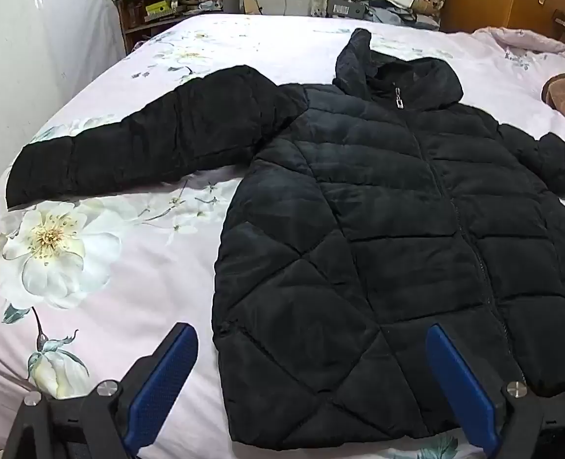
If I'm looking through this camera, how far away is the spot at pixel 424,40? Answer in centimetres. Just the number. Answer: 84.8
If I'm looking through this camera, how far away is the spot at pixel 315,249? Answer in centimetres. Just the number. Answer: 23.7
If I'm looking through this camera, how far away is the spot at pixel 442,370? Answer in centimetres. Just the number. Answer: 9.4
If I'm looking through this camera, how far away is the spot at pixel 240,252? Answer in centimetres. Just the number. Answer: 22.4
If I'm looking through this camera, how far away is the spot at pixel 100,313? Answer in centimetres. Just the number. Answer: 24.5
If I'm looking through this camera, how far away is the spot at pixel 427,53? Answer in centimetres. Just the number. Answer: 72.9
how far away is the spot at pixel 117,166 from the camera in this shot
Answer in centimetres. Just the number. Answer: 35.1
